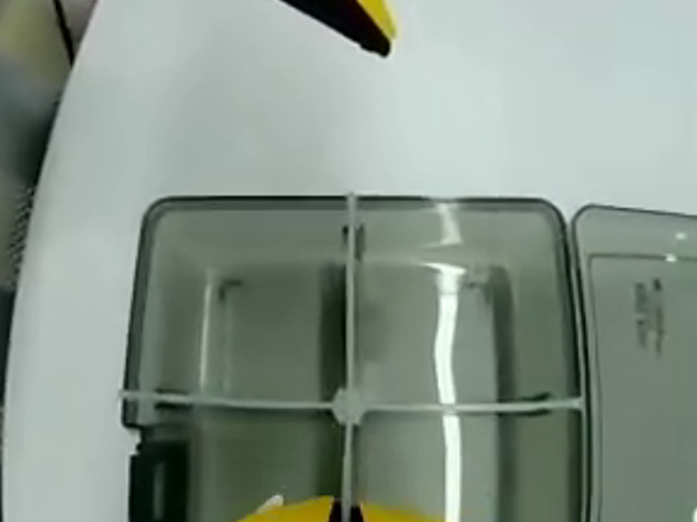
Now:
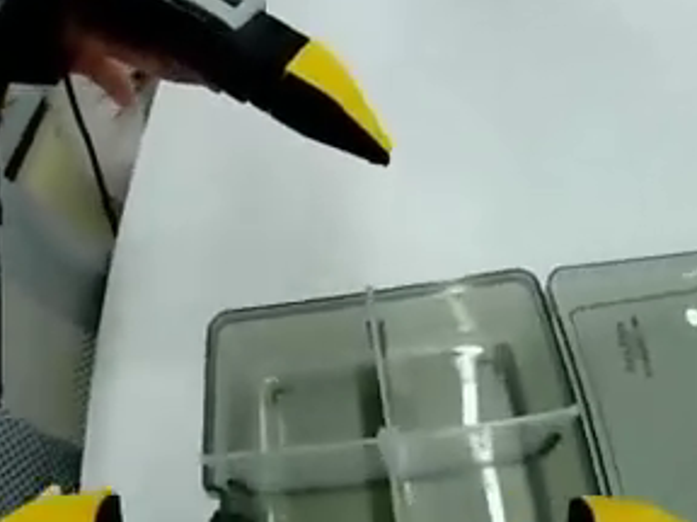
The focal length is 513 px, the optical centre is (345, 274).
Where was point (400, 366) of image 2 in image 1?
[374, 273]
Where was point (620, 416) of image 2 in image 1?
[616, 389]
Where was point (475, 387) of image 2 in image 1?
[455, 309]
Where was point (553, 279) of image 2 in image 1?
[579, 217]
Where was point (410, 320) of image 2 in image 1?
[395, 228]
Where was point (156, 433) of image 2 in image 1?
[89, 318]
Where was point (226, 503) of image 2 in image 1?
[148, 436]
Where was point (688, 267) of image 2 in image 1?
out of view
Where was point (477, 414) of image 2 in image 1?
[452, 342]
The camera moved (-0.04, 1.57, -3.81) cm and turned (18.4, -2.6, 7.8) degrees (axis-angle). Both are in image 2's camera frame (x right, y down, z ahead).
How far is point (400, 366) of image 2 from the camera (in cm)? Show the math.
Match in image 1: (374, 273)
Lens distortion: small
With the camera's turn undone = (374, 273) rotated by (-18.4, 2.6, -7.8) degrees = (411, 437)
Disparity in y = 437 - 366 = 71 px
Pixels from centre = 437 - 274 = 163 px
Depth = (focal length × move down - pixels from centre × move ahead) / disparity = (513 × 1.57 - 163 × (-3.81)) / 71 = (805.41 - (-621.03)) / 71 = 1426.44 / 71 = 20.1 cm
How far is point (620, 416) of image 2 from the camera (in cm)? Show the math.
Match in image 1: (616, 389)
Lens distortion: too large to triangulate
Depth ≈ 15.0 cm
